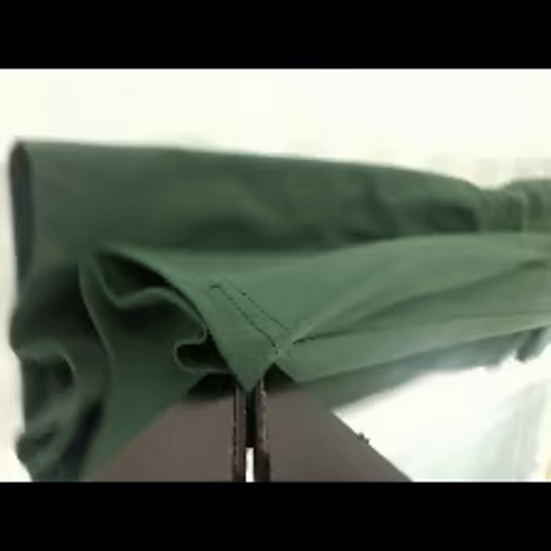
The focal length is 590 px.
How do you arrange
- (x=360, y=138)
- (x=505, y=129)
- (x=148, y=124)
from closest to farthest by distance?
1. (x=148, y=124)
2. (x=360, y=138)
3. (x=505, y=129)

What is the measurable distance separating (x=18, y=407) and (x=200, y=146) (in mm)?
131

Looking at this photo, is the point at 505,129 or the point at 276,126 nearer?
the point at 276,126

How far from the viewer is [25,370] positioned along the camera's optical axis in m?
0.210

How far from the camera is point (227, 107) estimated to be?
266 mm

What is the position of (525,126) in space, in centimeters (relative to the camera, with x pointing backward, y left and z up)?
(-50.4, -22.9, 13.5)

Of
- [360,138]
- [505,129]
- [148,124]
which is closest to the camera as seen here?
[148,124]

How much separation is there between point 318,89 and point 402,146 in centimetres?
8.7

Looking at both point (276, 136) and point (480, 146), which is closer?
point (276, 136)

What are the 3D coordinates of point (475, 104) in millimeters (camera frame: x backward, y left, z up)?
(-438, -162, 134)

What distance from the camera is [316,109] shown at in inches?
12.31

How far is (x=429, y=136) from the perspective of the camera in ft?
1.299

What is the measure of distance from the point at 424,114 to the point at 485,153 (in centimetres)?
9.5

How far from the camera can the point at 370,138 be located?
13.76 inches

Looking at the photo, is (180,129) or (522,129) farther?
(522,129)

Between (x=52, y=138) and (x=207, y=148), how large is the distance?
0.074 meters

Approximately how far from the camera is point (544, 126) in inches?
21.11

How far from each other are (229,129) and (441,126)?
0.649 ft

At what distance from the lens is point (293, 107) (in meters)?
0.300

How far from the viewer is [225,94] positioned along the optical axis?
0.871 feet

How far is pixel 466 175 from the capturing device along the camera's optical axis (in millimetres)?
440

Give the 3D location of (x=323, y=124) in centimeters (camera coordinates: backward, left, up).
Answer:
(-31.7, -3.6, 8.6)
